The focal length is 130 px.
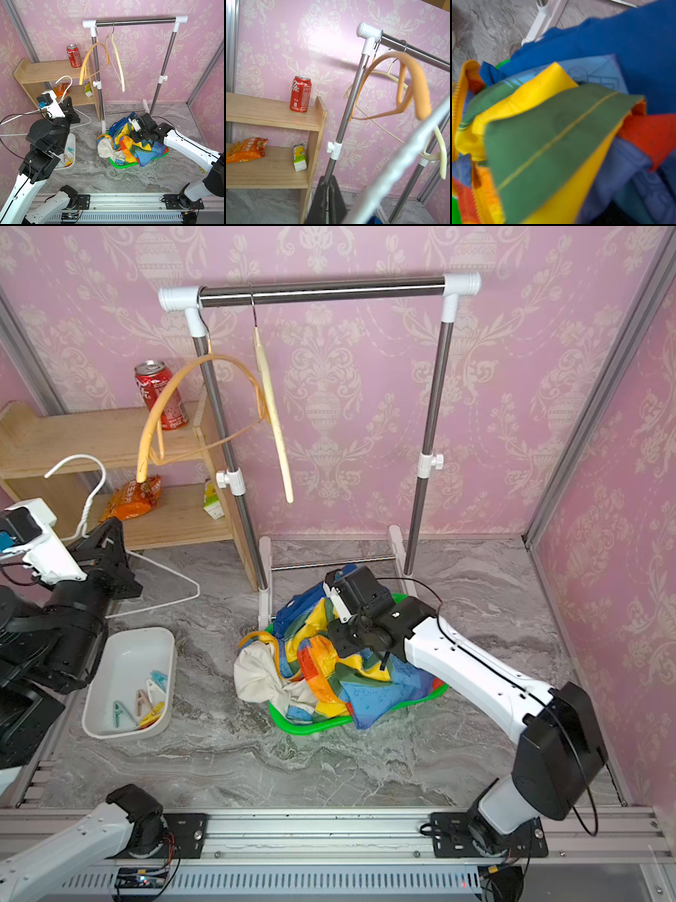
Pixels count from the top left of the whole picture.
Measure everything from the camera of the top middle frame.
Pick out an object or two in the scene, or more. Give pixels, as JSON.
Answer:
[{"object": "white wire hanger", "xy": [421, 139]}]

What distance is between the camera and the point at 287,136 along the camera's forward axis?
0.625 metres

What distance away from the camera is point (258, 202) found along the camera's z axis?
53.2cm

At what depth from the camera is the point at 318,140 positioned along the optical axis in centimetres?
39.2

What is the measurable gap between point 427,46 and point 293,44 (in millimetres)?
591

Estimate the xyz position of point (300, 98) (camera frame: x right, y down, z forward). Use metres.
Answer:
(-0.125, -0.042, 0.409)

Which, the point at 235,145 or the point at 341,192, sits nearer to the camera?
the point at 235,145

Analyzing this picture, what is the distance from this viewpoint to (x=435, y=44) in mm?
600

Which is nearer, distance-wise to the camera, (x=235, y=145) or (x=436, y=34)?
(x=235, y=145)

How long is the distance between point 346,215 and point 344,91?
1.824 ft

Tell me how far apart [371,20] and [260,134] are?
697 mm

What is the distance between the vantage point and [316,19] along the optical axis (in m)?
0.491

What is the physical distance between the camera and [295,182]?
1.436 feet

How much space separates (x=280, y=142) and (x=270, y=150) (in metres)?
0.088

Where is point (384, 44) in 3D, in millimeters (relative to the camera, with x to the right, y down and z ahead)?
(115, -158, 321)

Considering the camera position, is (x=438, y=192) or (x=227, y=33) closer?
(x=227, y=33)

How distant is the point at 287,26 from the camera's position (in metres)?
0.481

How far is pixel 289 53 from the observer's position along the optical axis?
511mm
